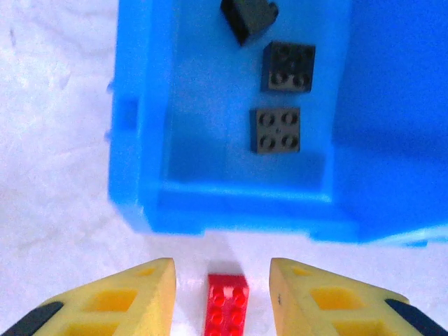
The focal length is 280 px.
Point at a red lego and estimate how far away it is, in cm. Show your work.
Location: (227, 290)
Edge pixels: (207, 304), (246, 307)
Span in pixels = √((246 - 207)² + (307 - 304)²) = 39 px
Real span ≈ 3.1 cm
Distance = focal length × real span / span in pixels = 280 × 3.1 / 39 = 22.3 cm
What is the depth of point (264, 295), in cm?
23.7
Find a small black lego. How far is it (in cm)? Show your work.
Location: (288, 62)
Edge pixels: (262, 65), (313, 69)
Span in pixels = √((313 - 262)² + (69 - 65)²) = 51 px
Real span ≈ 3.5 cm
Distance = focal length × real span / span in pixels = 280 × 3.5 / 51 = 19.2 cm
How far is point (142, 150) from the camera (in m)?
0.10
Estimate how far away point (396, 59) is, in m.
0.16
